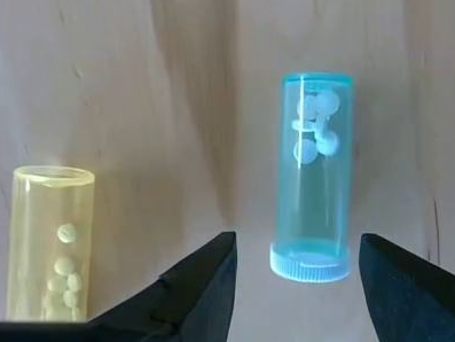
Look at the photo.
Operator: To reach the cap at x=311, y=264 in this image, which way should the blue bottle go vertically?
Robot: Down
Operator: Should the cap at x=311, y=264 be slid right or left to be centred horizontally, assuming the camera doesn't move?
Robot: Left
